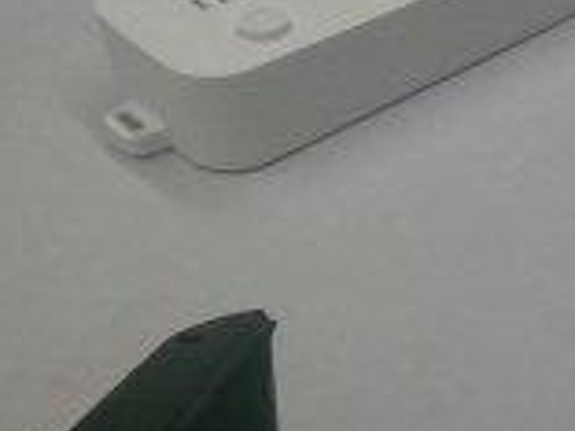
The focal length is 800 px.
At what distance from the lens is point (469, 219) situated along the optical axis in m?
0.216

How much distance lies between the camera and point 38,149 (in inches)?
10.13

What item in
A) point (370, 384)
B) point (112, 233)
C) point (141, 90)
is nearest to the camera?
point (370, 384)

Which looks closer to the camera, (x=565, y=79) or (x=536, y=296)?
(x=536, y=296)

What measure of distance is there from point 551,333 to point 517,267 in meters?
0.024

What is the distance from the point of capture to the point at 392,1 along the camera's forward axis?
24.4 cm

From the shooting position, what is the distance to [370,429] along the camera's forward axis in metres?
0.168

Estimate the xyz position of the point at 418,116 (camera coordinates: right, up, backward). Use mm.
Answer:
(42, 31, -255)

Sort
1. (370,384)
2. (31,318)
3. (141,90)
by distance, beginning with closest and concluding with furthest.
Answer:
(370,384) → (31,318) → (141,90)

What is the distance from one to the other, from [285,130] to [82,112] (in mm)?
69

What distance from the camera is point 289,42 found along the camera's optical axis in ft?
0.754

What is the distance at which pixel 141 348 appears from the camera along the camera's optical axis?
0.634 feet

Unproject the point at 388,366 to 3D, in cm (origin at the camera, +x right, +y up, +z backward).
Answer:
(2.3, -3.4, -18.1)

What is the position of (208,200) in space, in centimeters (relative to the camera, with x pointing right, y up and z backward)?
(-2.0, 0.3, -23.3)

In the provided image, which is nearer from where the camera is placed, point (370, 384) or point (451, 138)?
point (370, 384)

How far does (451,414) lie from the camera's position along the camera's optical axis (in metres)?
0.169

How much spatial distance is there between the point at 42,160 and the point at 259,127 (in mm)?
65

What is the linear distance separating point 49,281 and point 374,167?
0.090 meters

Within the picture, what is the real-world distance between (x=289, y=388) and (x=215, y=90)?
0.277 feet

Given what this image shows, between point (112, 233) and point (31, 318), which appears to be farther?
point (112, 233)

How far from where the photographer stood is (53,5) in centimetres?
32.4

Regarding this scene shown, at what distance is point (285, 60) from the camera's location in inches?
8.93

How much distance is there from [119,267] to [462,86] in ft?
0.404
